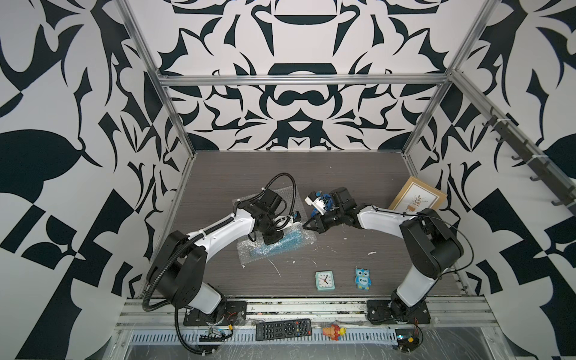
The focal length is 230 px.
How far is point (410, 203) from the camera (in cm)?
93.1
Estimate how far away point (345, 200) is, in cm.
76.1
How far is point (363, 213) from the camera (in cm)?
66.5
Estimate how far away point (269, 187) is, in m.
0.726
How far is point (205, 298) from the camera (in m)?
0.576
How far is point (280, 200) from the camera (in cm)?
73.0
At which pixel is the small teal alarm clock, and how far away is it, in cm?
(324, 278), 80.6 cm
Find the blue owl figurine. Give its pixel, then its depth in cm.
(363, 279), 81.1 cm
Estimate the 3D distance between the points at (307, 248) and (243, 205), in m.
0.385
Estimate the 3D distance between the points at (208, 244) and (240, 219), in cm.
12.2
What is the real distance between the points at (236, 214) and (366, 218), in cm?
37.3
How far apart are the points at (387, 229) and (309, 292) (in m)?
0.392
